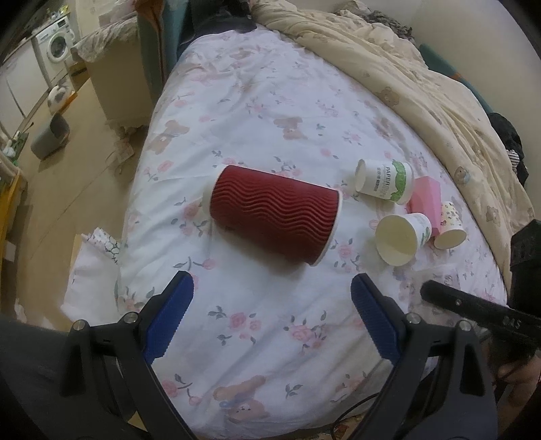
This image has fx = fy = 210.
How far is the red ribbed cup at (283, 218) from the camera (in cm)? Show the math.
Physical size ≈ 12.0 cm
Opposite edges: (210, 200), (334, 231)
Apparent size = sqrt((334 - 210)^2 + (231 - 200)^2) = 128 px
Depth = focal length * physical size / apparent size = 210 * 12.0 / 128 = 19.7 cm
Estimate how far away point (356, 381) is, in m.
0.17
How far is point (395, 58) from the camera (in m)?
0.57
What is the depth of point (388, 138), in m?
0.40
